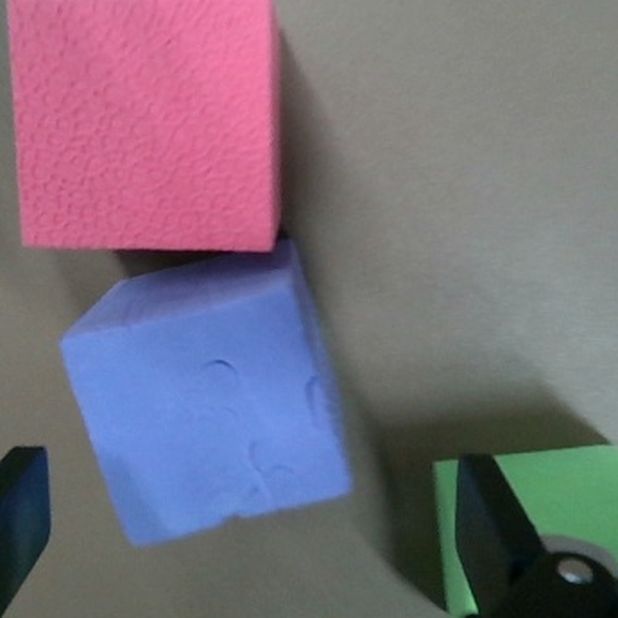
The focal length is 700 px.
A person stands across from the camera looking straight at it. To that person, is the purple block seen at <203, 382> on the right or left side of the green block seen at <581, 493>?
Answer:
Right.
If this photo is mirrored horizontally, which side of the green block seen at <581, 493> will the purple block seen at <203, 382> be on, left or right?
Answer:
Right.
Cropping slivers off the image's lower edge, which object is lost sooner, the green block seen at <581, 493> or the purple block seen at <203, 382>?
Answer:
The green block.
